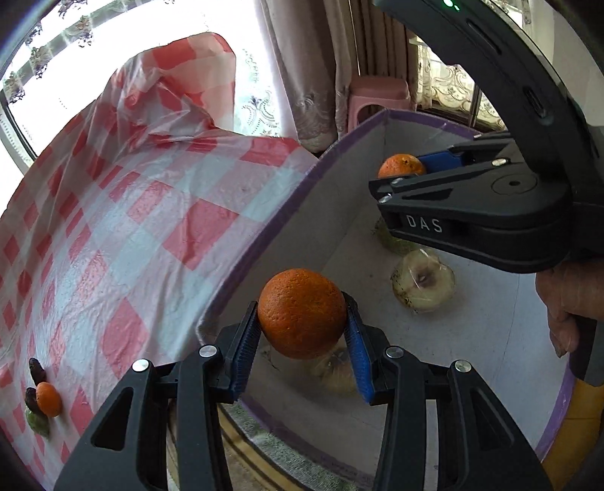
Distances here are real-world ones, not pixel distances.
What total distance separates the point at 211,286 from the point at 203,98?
290 mm

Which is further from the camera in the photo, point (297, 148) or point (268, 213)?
point (297, 148)

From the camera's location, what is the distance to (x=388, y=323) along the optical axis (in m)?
0.21

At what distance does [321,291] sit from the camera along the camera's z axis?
103 mm

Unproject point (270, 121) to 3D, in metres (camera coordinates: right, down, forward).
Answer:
(-0.159, -0.619, 0.989)

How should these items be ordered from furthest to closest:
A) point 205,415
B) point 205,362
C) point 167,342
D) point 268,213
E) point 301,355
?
1. point 268,213
2. point 167,342
3. point 301,355
4. point 205,362
5. point 205,415

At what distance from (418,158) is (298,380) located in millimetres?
216

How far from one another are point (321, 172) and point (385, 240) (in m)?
0.12

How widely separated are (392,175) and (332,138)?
3.542 feet

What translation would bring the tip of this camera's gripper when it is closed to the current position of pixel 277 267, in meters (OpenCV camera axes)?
(-0.020, -0.022, 0.049)

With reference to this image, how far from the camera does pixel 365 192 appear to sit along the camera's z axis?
0.944 ft

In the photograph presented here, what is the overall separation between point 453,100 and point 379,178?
1722mm

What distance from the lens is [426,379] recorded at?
6.4 cm

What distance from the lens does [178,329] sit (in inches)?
5.16

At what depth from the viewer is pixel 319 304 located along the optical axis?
0.325ft

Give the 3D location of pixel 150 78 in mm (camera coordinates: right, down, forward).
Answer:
(-204, -230, 195)

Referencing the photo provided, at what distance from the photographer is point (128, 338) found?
13.3 centimetres

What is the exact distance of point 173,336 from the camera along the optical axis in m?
0.13

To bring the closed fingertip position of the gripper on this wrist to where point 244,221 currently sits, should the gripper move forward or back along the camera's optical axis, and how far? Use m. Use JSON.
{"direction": "forward", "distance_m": 0.038}

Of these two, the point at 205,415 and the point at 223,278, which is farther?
the point at 223,278

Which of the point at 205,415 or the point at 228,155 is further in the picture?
the point at 228,155

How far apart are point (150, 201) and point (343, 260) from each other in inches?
9.08

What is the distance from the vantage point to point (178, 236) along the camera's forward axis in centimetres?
17.5

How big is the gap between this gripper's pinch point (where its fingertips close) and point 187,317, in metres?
0.08

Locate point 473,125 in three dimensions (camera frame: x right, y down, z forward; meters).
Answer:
(0.988, -0.724, 0.934)

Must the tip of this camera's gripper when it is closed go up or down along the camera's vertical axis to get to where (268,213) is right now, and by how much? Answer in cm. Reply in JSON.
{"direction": "up", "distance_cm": 6.2}

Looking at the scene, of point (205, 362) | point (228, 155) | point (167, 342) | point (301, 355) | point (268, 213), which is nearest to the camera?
point (205, 362)
